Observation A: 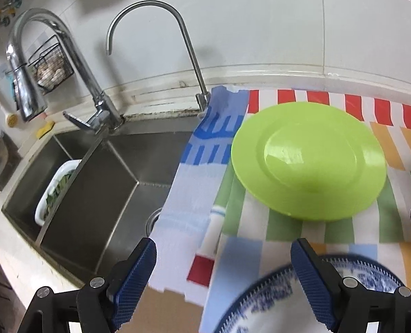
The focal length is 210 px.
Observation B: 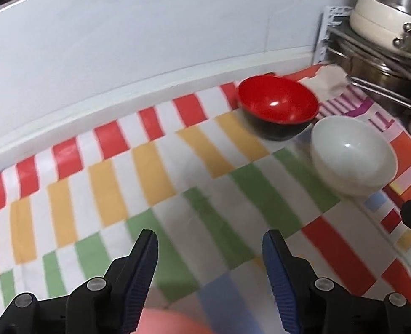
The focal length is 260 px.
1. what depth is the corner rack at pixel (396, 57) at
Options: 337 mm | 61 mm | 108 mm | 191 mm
337 mm
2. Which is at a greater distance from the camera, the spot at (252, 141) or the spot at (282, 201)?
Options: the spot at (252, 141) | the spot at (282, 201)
the spot at (252, 141)
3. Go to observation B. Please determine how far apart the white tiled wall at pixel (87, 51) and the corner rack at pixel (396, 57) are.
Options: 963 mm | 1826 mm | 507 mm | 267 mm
507 mm
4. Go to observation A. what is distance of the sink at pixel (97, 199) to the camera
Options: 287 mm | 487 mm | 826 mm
487 mm
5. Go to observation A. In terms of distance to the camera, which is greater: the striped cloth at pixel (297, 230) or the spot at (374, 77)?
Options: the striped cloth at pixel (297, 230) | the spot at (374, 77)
the spot at (374, 77)
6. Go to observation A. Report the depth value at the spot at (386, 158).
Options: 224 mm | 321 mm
224 mm
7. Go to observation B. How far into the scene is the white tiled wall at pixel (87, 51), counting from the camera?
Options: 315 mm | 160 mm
315 mm
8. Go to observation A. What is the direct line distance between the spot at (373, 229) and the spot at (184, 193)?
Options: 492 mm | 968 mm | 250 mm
250 mm
